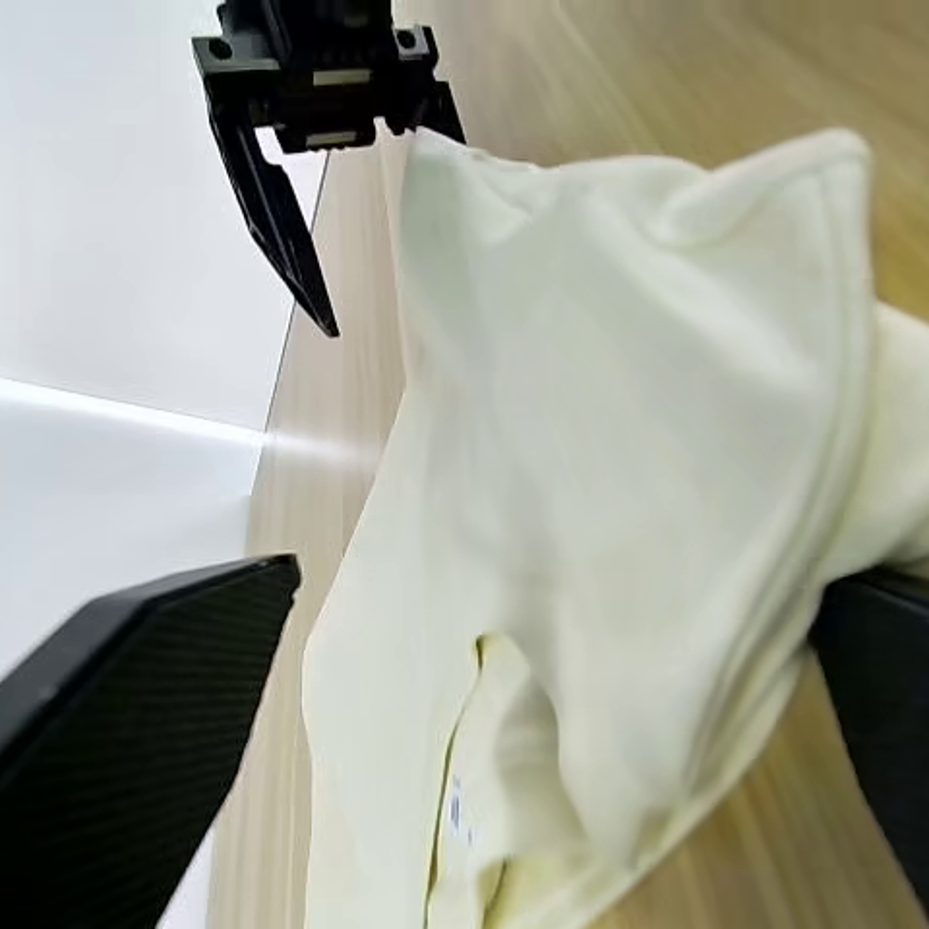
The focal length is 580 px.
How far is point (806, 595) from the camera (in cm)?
7.9
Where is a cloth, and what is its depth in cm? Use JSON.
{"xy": [672, 424], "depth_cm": 10.4}
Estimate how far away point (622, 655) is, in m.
0.101
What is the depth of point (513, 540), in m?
0.165
